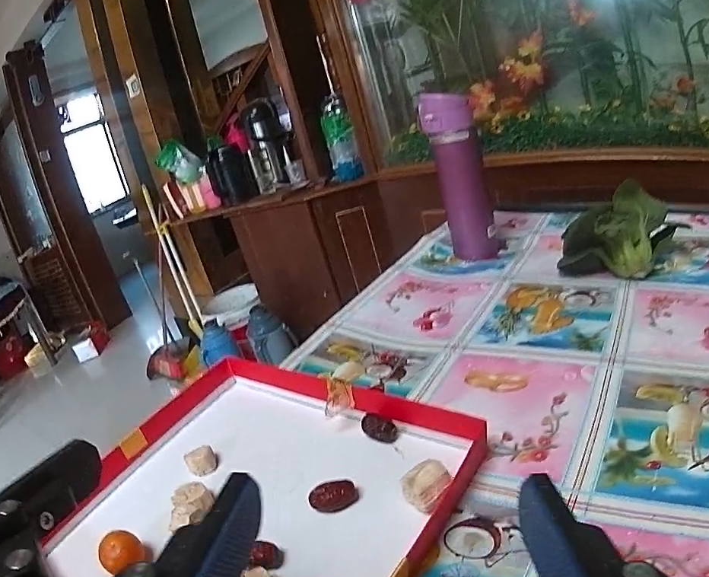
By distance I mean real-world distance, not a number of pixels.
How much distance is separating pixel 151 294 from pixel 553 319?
3795mm

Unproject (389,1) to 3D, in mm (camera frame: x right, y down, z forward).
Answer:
(93, -958, 1340)

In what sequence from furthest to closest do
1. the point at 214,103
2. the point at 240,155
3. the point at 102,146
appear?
the point at 102,146, the point at 214,103, the point at 240,155

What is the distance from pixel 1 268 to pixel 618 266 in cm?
523.7

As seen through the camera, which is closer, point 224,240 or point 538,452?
point 538,452

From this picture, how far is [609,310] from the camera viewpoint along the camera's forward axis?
0.406m

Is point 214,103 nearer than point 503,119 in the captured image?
No

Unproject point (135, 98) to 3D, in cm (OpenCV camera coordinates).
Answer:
(-101.2, -90.6, 188.3)

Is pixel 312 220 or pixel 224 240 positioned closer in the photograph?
pixel 312 220

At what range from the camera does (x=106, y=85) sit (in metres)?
1.959

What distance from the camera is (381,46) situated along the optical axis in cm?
143.5

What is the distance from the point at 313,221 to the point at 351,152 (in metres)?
0.273

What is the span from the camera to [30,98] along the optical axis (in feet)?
9.052

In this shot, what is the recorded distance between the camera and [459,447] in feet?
0.969

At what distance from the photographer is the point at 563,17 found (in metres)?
1.092

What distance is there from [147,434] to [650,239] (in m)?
0.538

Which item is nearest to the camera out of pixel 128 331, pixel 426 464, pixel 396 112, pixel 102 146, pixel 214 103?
pixel 426 464

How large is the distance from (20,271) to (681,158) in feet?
17.313

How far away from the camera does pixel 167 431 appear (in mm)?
376

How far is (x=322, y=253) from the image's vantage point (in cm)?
164.1

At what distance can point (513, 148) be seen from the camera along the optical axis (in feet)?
4.341

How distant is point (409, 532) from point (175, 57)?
7.717ft

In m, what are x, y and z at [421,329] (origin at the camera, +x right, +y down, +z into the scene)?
(0.067, 0.041, 0.471)
